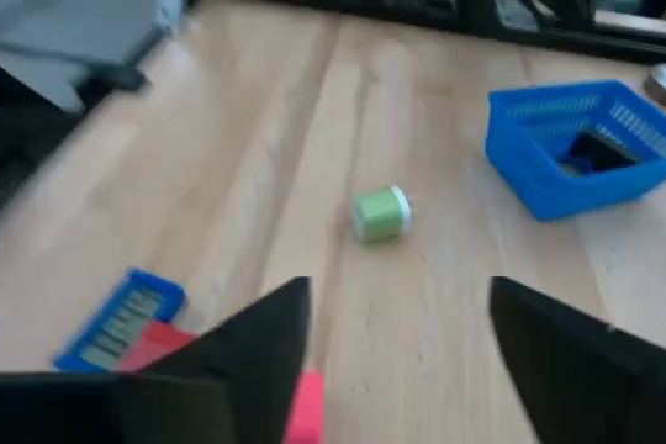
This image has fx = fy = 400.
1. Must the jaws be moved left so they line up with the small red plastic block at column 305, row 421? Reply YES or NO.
YES
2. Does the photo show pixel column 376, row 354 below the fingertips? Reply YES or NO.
YES
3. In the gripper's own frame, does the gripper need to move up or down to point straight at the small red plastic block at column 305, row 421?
down
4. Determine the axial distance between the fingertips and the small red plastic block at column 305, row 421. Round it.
4 cm
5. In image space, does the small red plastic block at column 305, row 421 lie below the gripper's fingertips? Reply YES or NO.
YES
